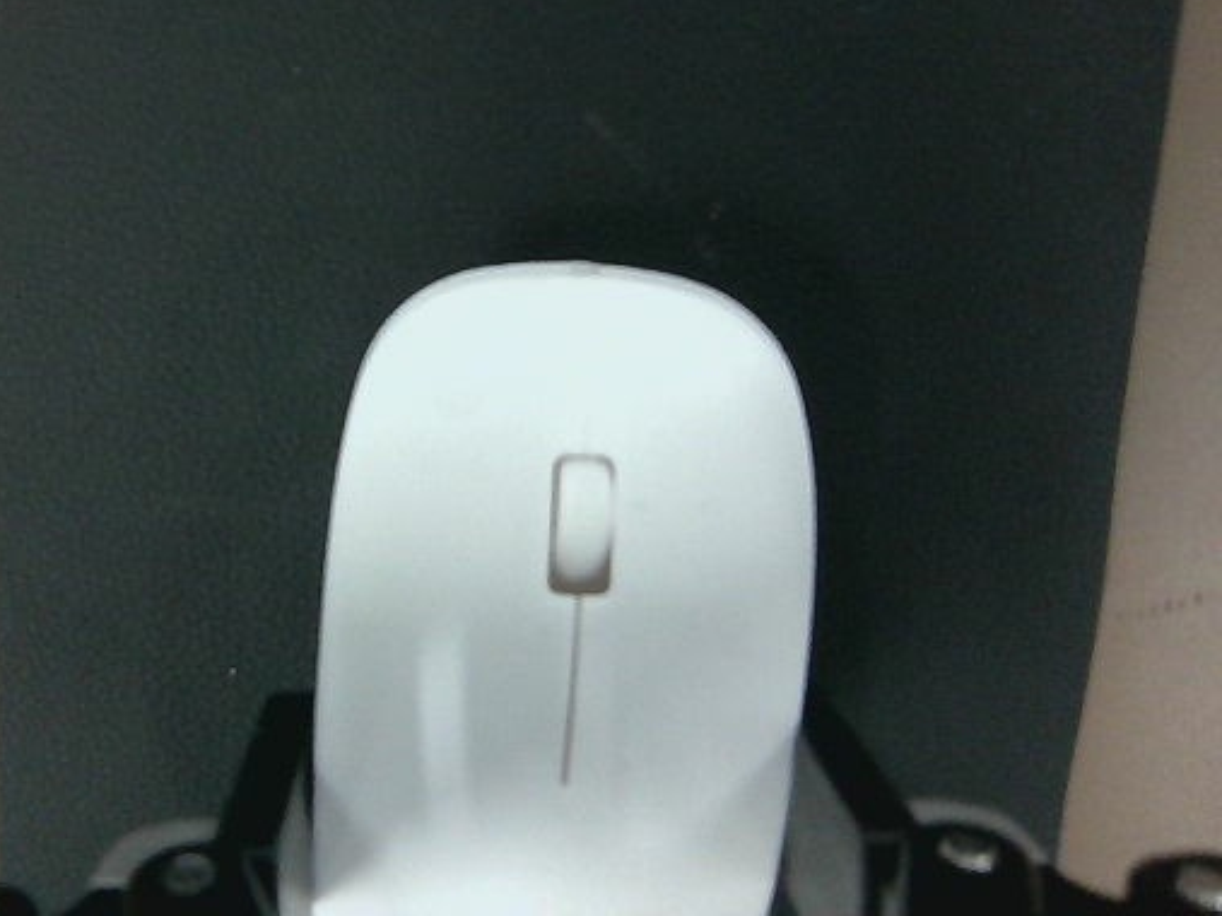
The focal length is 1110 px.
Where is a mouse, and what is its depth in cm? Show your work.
Pixel: (572, 567)
Opposite edges: (325, 581), (811, 608)
Apparent span = √((811 − 325)² + (608 − 581)²) = 487 px
Physical span ≈ 5.7 cm
Distance = focal length × physical span ÷ apparent span = 1110 × 5.7 ÷ 487 = 13.0 cm
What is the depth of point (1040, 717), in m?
0.17
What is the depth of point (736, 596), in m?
0.13
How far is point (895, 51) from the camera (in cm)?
15.2
